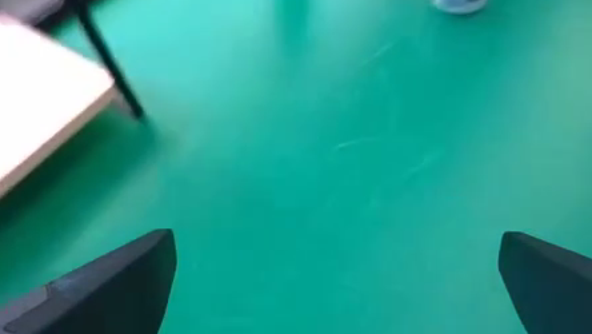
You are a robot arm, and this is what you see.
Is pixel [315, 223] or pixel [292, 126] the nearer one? Pixel [315, 223]
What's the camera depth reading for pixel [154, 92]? 42.6 cm
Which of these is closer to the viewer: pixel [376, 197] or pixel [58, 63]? Pixel [376, 197]
